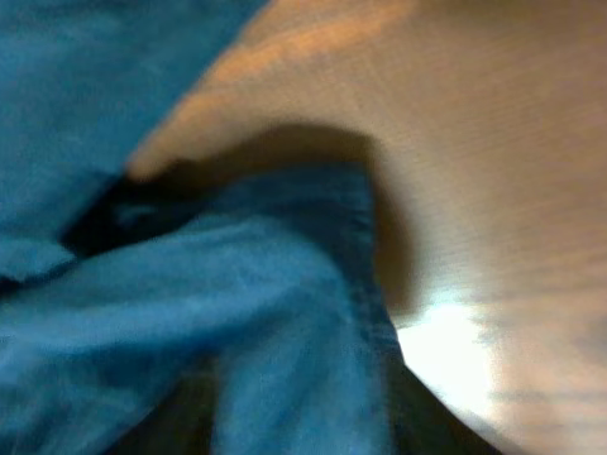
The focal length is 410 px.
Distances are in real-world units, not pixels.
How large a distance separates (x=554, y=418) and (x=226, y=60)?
293mm

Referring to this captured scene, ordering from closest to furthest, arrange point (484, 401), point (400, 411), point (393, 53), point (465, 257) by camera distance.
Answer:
point (400, 411), point (393, 53), point (465, 257), point (484, 401)

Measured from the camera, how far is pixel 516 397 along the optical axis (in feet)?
0.833

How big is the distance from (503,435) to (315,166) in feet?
0.686

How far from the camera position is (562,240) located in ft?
0.731

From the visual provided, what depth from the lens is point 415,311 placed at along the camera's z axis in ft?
0.835

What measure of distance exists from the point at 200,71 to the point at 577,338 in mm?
268

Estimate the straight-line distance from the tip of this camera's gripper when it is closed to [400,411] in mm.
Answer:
29

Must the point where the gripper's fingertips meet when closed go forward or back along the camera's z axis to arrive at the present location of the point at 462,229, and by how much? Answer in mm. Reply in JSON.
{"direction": "forward", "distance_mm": 139}

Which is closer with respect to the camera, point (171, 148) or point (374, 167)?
point (374, 167)

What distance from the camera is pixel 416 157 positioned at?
22.9cm

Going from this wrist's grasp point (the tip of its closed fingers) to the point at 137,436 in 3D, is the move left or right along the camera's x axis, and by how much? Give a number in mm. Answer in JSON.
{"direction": "left", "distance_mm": 22}

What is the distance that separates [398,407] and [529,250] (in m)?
0.189

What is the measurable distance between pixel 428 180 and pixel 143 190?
0.185 m

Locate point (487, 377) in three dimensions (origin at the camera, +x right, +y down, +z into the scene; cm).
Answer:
(11.4, 9.3, 25.5)

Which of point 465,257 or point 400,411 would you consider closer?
point 400,411

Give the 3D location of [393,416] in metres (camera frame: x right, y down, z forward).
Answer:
(0.017, 0.036, 0.078)

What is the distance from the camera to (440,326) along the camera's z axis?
0.830 ft

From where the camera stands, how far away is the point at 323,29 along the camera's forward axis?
222 mm

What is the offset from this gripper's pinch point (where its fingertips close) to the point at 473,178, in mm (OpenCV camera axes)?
(95, -61, 130)

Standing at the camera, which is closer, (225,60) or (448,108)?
(448,108)

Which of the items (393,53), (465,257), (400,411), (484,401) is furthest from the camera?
(484,401)

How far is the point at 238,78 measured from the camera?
9.49 inches

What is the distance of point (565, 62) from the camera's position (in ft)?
0.656

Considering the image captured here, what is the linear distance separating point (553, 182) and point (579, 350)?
0.100 m

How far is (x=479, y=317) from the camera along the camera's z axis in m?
0.246

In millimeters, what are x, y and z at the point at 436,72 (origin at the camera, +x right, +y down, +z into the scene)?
(70, -81, 215)
